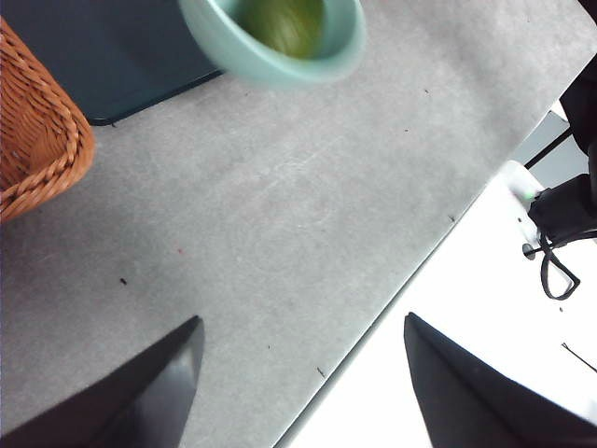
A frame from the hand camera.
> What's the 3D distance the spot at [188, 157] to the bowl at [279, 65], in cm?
14.2
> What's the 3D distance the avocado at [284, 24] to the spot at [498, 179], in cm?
34.2
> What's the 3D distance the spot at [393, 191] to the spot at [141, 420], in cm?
36.9
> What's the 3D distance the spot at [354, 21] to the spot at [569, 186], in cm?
33.4
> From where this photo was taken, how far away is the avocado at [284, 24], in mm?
269
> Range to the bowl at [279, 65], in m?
0.233
